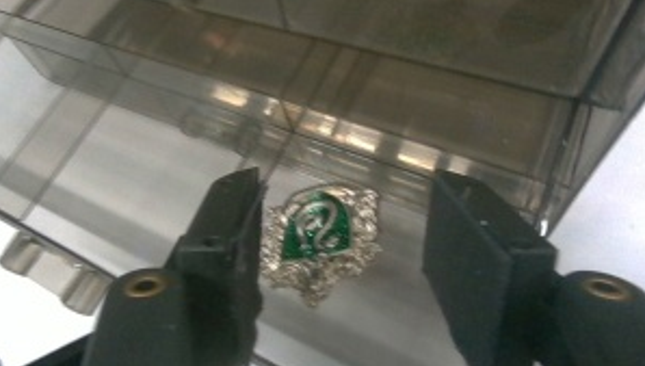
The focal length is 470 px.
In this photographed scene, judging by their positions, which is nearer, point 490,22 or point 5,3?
point 490,22

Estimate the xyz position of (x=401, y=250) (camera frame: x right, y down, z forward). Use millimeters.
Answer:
(28, 24, 167)

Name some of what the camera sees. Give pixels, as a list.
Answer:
- brooch (321, 237)

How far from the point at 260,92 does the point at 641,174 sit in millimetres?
136

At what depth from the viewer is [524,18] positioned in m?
0.092

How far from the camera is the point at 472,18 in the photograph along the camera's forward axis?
9.7 centimetres

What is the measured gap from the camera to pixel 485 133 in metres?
0.124

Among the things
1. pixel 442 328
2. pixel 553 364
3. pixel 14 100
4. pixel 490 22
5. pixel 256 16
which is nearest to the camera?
pixel 553 364

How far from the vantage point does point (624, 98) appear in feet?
0.313

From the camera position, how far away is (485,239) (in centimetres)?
7.7

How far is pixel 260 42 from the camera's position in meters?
0.132

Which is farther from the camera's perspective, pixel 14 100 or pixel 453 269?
pixel 14 100

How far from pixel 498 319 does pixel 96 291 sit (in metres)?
0.098

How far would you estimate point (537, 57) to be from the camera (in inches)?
3.86

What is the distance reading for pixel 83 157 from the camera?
0.674 ft

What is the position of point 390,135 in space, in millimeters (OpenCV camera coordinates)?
(20, -14, 142)

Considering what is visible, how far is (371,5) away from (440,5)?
0.62 inches

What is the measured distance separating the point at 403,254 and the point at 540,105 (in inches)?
2.95
